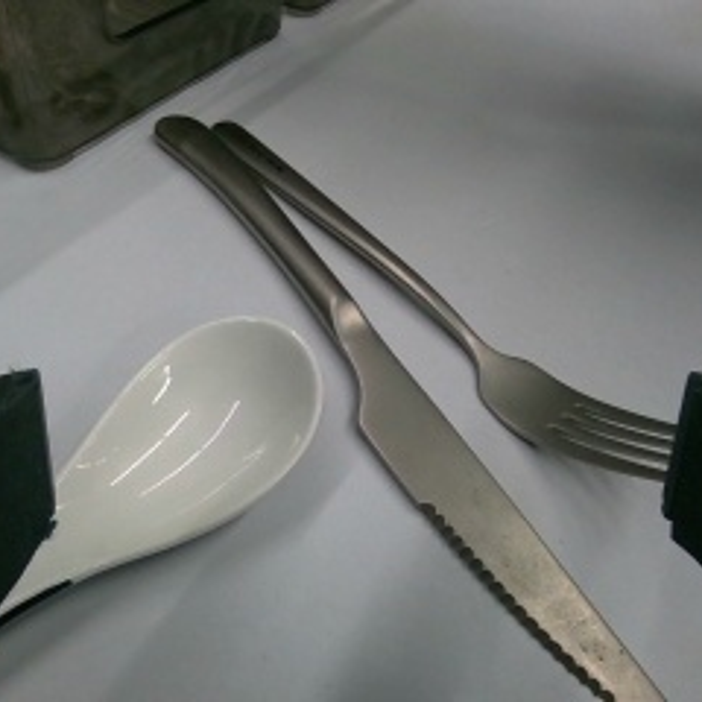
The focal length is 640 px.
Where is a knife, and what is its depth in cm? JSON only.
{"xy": [446, 478], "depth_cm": 14.8}
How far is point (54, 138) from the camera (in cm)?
20.4
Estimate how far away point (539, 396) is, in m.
0.167
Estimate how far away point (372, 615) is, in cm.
12.8
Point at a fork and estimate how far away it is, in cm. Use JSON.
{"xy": [565, 422], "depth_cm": 16.1}
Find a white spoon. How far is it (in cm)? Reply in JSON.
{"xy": [200, 437], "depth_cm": 13.9}
